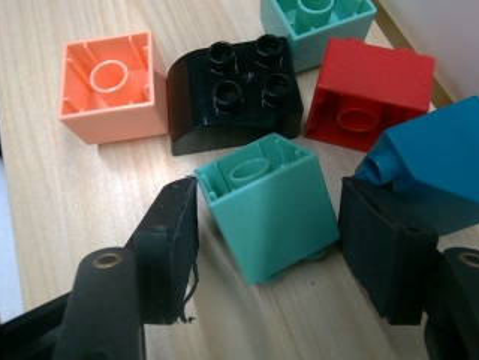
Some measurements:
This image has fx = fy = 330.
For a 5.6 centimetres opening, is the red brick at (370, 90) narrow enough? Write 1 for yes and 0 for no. 1
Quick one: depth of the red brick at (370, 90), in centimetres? 9.2 centimetres.
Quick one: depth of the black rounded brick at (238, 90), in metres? 0.104 metres.
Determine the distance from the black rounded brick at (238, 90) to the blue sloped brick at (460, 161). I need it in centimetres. 6.5 centimetres.
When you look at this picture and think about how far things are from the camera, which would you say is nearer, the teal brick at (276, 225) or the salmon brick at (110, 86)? The teal brick.
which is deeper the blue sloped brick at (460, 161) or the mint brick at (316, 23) The mint brick.
